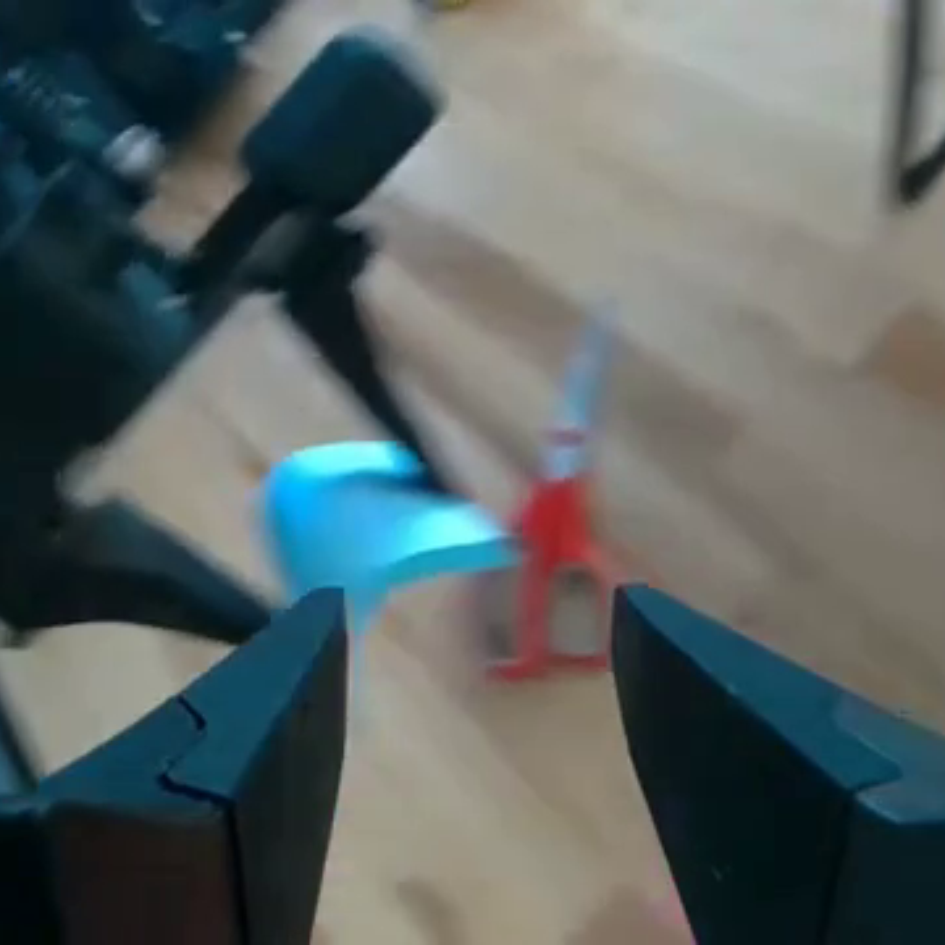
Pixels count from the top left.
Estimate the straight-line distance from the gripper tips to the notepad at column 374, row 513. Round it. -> The gap between the jaw tips and the notepad at column 374, row 513 is about 11 centimeters.
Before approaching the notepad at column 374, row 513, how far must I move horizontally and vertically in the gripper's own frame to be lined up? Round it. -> Aligning the claw with the notepad at column 374, row 513 in gripper coordinates takes 2 centimeters left and 3 centimeters down.
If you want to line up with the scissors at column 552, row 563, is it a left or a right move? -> Relative to the gripper, the scissors at column 552, row 563 are on the right.
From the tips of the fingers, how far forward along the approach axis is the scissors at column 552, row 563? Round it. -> In the pointing direction, the distance still to close between the jaws and the scissors at column 552, row 563 is 26 centimeters.
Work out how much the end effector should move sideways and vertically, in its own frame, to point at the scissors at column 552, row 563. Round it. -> In the gripper frame, pointing the fingers straight at the scissors at column 552, row 563 calls for a shift of 5 centimeters right and 12 centimeters down.
